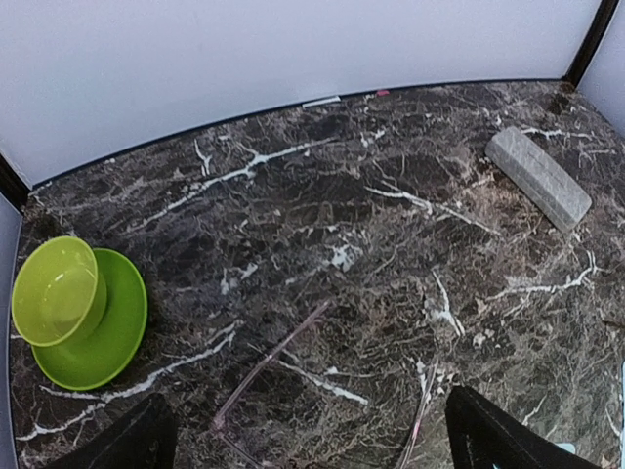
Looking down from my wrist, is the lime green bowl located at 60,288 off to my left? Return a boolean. True
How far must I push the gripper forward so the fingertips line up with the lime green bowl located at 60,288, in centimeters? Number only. 17.7
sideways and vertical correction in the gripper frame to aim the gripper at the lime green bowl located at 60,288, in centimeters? left by 26.3, then down by 8.1
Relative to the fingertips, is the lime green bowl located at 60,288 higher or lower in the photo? Higher
